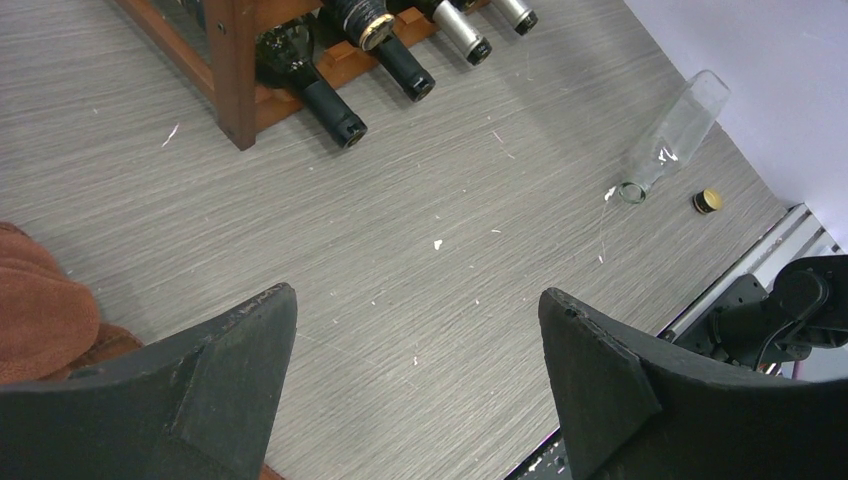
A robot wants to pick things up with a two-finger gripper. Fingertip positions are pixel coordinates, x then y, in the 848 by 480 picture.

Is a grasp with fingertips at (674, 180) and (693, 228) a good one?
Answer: No

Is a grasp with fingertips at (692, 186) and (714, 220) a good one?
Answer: Yes

